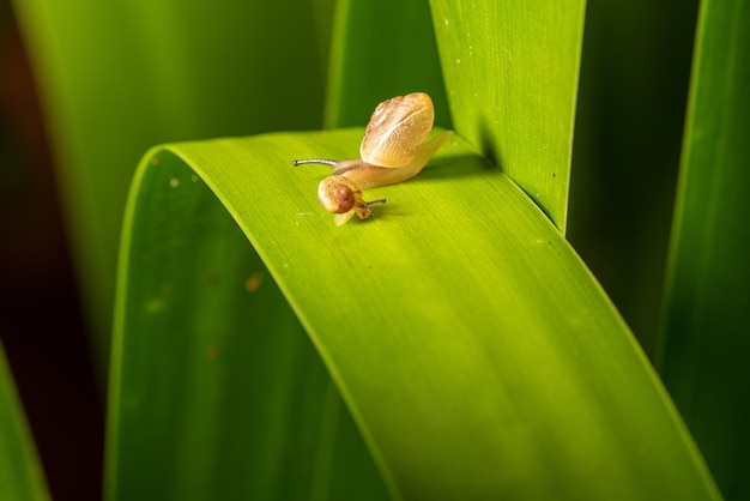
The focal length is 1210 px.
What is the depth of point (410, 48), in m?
0.169
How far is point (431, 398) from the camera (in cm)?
11.1
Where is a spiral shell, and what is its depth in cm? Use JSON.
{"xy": [397, 130], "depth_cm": 14.5}
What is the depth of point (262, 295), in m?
0.162
